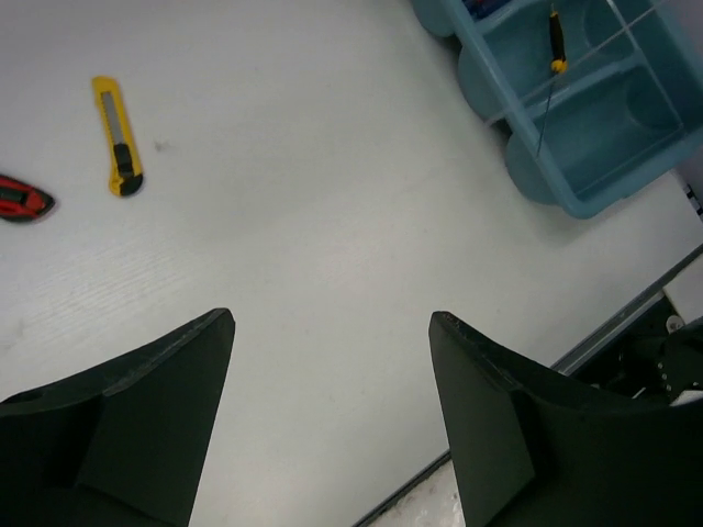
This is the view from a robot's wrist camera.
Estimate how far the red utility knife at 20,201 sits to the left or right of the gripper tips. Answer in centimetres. 29.5 centimetres to the left
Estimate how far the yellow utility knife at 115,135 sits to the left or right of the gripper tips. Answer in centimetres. 23.0 centimetres to the left
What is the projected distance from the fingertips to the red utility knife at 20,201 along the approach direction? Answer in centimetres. 21.2 centimetres
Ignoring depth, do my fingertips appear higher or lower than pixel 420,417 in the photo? higher
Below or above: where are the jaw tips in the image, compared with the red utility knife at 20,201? below
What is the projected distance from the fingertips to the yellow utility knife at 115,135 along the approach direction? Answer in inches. 11.6 inches
